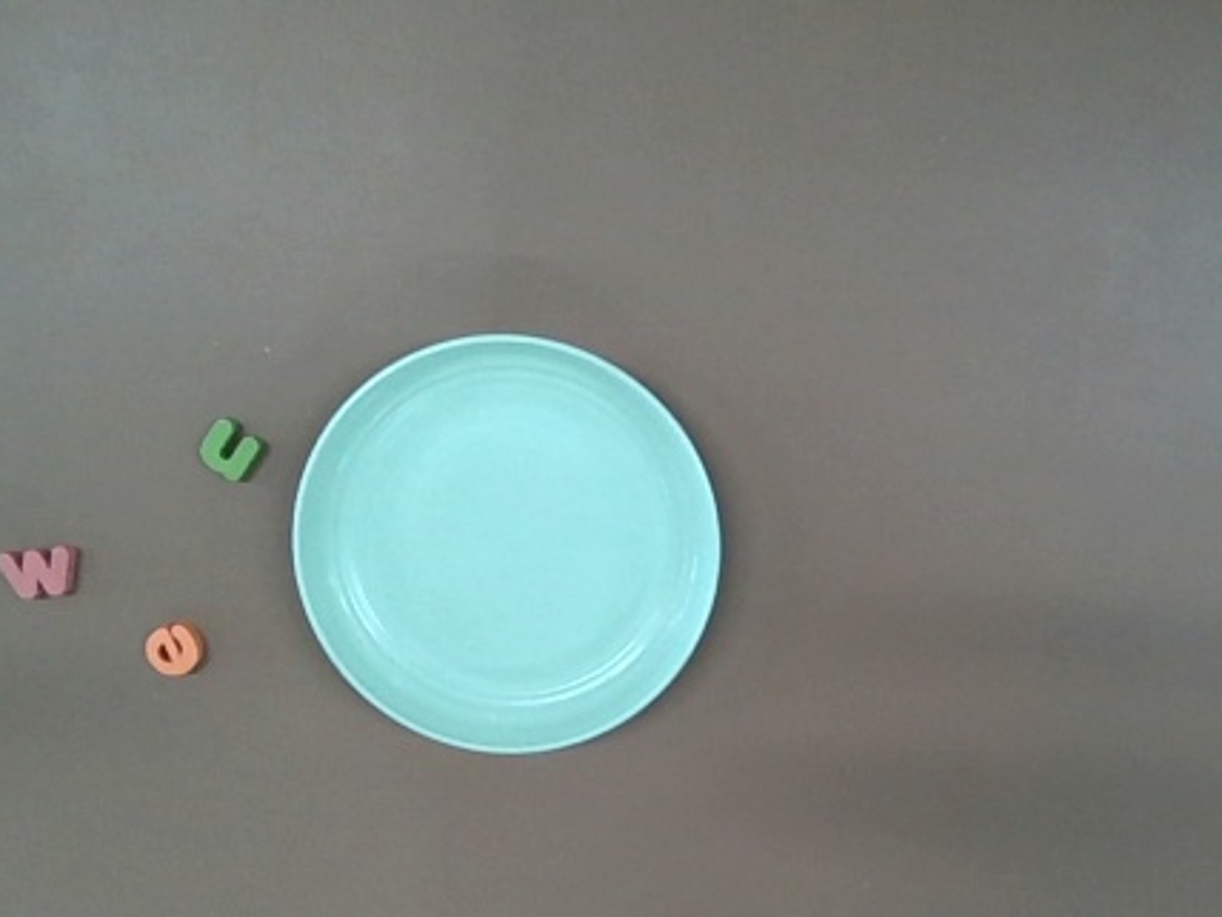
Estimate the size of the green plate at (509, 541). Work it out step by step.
True span ≈ 19.9 cm
Edge pixels: (292, 544), (720, 544)
Span in the image = 720 − 292 = 428 px
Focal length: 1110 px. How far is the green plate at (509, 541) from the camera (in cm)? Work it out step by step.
Depth = focal length × true span / span in the image = 1110 × 19.9 / 428 = 51.6 cm
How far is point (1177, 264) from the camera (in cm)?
51.5
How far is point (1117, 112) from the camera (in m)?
0.500
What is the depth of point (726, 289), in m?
0.515
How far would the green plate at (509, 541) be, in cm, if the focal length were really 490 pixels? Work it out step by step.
Depth = focal length × true span / span in the image = 490 × 19.9 / 428 = 22.8 cm
